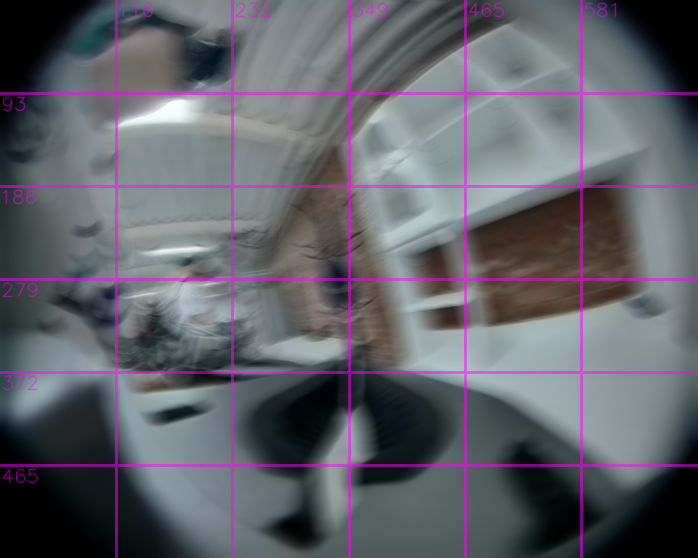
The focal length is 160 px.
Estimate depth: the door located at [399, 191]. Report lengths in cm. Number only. 57
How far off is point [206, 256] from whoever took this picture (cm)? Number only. 366
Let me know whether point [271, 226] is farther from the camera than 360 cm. No
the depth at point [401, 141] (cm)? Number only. 50
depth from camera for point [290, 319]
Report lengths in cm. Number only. 244
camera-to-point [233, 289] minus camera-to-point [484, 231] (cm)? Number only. 408
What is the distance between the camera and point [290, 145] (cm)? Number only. 135
